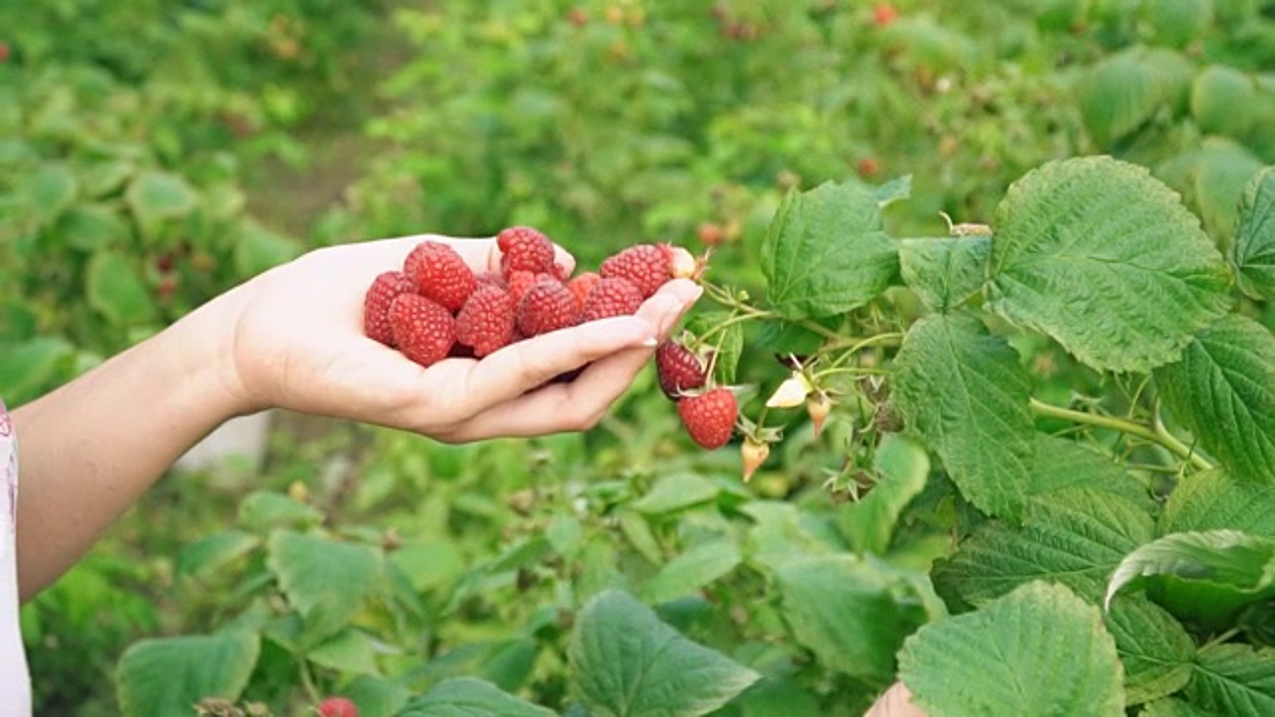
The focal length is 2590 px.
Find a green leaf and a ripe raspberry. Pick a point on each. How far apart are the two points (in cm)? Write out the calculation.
Green leaf: at (1104, 263), depth ≈ 82.1 cm
Ripe raspberry: at (642, 267), depth ≈ 89.3 cm
Gap in the image plane ≈ 14.6 cm
Depth gap = 89.3 - 82.1 = 7.2 cm
Total distance = √(gap in the image plane² + depth gap²) = √(14.6² + 7.2²) = 16.3 cm
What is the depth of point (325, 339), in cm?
89.9
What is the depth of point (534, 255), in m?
0.92
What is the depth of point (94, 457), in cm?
98.7
